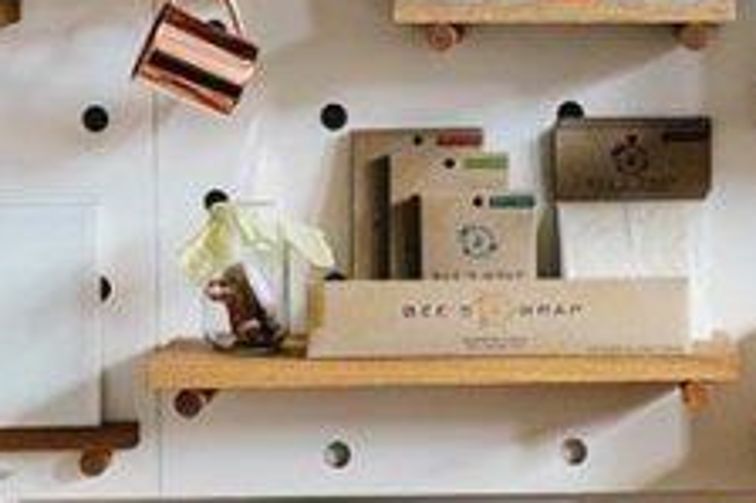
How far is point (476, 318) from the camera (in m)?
2.504
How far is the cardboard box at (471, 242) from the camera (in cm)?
258.4
